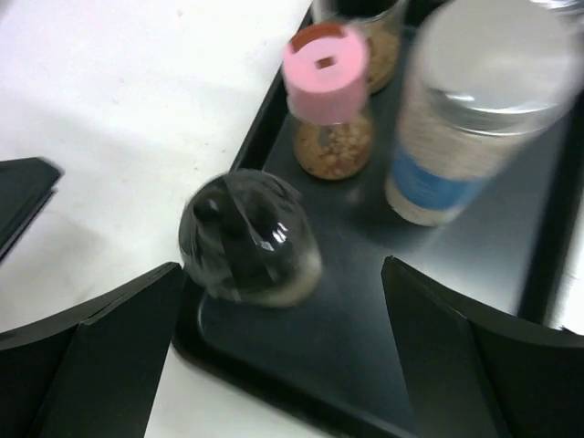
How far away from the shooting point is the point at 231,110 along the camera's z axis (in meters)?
0.322

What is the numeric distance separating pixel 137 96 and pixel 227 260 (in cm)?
25.8

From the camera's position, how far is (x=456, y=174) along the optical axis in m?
0.176

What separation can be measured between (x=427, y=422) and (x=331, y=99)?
0.512 ft

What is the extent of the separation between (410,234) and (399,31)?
149 millimetres

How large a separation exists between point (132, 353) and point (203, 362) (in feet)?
0.535

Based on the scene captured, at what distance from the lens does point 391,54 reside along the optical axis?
0.270 m

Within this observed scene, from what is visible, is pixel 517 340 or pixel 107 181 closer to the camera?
pixel 517 340

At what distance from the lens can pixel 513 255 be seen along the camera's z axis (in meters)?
0.252

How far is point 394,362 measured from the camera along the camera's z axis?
0.805ft

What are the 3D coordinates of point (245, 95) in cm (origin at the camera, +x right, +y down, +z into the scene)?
(-4.3, -11.5, 32.4)

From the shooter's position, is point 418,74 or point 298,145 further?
point 298,145

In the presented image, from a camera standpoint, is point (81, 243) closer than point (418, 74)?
No

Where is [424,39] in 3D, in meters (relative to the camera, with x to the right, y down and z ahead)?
(0.052, -0.072, 0.140)

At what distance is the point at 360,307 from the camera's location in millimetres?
259

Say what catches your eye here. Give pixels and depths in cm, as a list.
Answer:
- blue-labelled jar (456, 119): 13.8 cm
- dark domed cap (248, 239): 16.1 cm
- pink-lidded bottle (326, 100): 19.5 cm

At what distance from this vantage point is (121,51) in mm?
362

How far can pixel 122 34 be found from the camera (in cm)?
36.9
